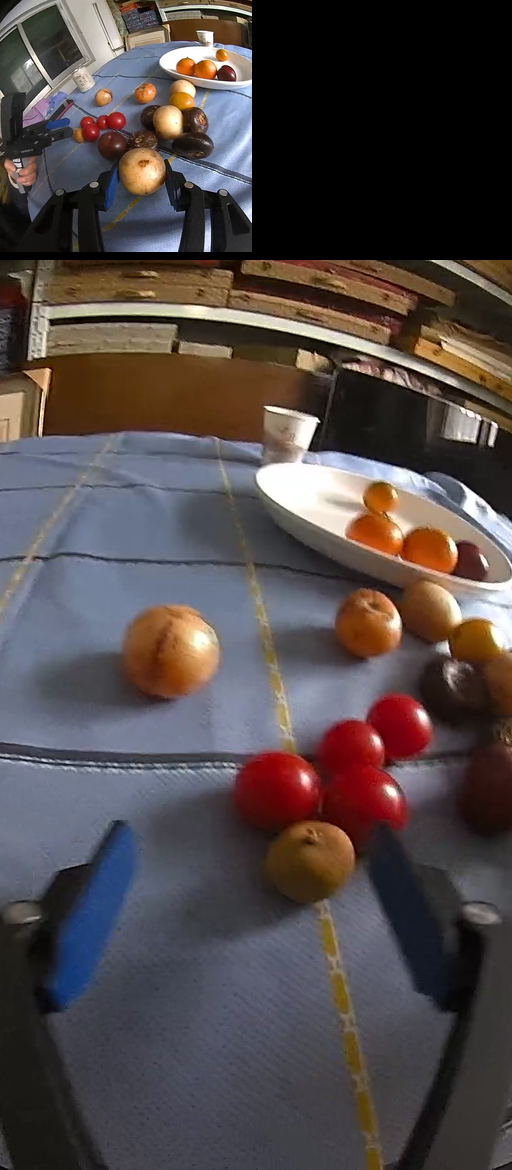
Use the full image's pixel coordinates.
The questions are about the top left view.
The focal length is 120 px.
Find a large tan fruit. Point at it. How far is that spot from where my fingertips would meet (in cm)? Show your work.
Where the fingertips would meet: pixel (143, 165), depth ≈ 12.9 cm
Large tan fruit: pixel (142, 171), depth ≈ 9.4 cm
Forward = object depth - fingertip depth = 9.4 - 12.9 = -3.5 cm
Right of the fingertips ≈ -0.1 cm
Down from the fingertips ≈ -0.4 cm
Total distance = √(forward² + right² + down²) = √((-3.5)² + (-0.1)² + (-0.4)²) = 3.5 cm
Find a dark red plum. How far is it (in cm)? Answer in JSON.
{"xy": [111, 145], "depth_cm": 14.5}
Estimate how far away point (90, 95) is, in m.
0.353
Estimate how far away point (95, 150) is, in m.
0.188
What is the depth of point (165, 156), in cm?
14.7
